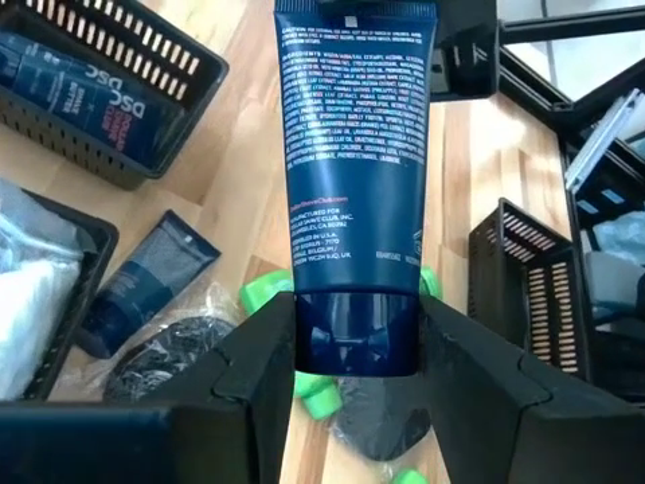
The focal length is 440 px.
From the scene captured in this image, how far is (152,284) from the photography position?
0.817ft

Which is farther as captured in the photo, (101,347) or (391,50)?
(101,347)

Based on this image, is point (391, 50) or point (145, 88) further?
point (145, 88)

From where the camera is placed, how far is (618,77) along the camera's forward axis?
586 mm

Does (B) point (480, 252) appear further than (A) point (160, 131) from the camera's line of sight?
Yes

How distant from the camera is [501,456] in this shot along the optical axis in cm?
6.4

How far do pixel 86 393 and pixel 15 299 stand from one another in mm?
91

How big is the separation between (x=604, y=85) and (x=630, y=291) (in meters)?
0.353

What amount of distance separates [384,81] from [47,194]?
0.238 meters

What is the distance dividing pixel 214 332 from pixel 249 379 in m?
0.218

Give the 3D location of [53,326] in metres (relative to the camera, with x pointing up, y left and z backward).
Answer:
(-0.037, 0.118, -0.187)

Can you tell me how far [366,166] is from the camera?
98 millimetres

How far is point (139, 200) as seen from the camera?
28.5 centimetres

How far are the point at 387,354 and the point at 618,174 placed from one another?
2.570 feet

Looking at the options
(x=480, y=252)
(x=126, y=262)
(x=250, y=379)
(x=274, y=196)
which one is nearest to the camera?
(x=250, y=379)

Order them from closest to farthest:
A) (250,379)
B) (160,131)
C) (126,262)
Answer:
1. (250,379)
2. (126,262)
3. (160,131)

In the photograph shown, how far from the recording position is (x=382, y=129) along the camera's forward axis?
10.0 cm

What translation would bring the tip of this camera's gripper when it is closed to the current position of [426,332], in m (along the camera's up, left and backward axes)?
(0.001, -0.014, 0.018)

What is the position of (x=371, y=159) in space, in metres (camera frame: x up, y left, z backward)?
(0.019, -0.011, -0.098)

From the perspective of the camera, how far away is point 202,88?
0.305 meters

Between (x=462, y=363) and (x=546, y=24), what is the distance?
1.952 feet

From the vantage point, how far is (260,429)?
6.6 cm

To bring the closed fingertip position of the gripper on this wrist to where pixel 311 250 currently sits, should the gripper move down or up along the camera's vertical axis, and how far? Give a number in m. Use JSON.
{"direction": "up", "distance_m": 0.018}

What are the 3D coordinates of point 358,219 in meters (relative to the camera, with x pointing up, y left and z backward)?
(0.005, -0.008, -0.095)

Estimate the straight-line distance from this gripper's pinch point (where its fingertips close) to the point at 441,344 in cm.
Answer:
3.0

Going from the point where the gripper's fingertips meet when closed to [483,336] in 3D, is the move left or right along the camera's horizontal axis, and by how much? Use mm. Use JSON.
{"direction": "right", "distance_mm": 21}

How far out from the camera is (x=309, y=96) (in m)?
0.102
